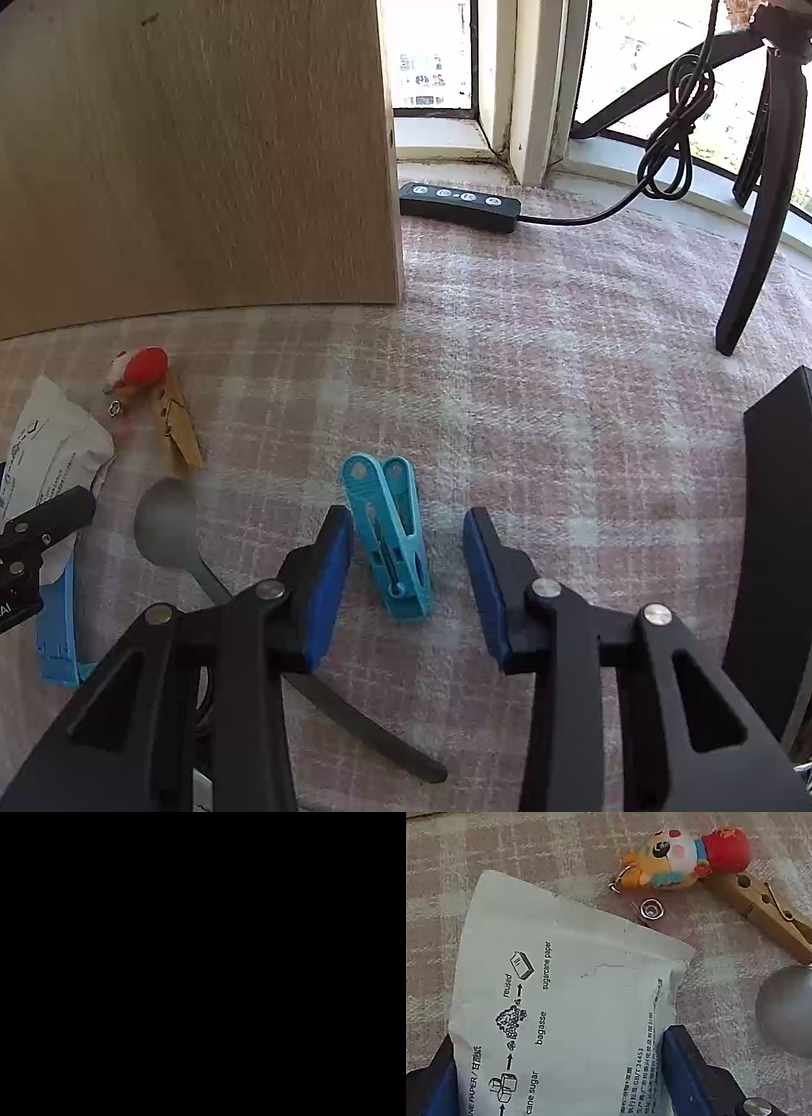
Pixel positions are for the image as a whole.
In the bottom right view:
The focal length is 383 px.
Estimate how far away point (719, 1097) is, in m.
0.079
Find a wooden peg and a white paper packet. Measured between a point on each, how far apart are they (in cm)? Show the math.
Wooden peg: pixel (768, 910), depth: about 13.1 cm
White paper packet: pixel (562, 1053), depth: about 10.1 cm
Difference across the image: about 8.8 cm
Depth difference = 13.1 - 10.1 = 3.0 cm
Total distance = sqrt(difference across the image^2 + depth difference^2) = sqrt(8.8^2 + 3.0^2) = 9.3 cm
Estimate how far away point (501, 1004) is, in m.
0.106
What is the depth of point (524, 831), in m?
0.155
